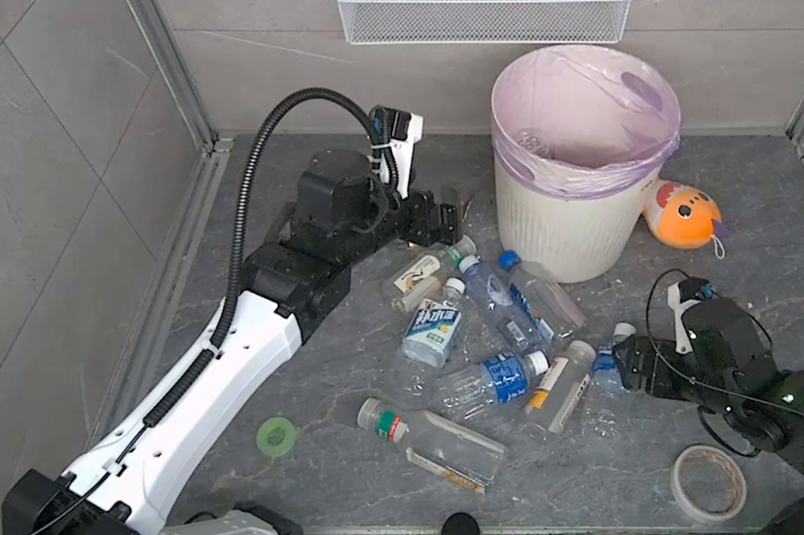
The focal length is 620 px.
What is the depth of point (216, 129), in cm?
126.1
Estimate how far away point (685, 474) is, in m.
0.828
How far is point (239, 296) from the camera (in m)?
0.509
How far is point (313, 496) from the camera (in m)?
0.818
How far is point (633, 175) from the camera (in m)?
0.794
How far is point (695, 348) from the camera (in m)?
0.660
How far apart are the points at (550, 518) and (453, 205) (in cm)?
44.6
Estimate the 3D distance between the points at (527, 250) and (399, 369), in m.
0.264
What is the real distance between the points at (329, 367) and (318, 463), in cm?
13.5
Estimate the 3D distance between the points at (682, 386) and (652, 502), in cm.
20.6
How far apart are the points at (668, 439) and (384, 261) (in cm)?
51.2
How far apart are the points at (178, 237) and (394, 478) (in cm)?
61.2
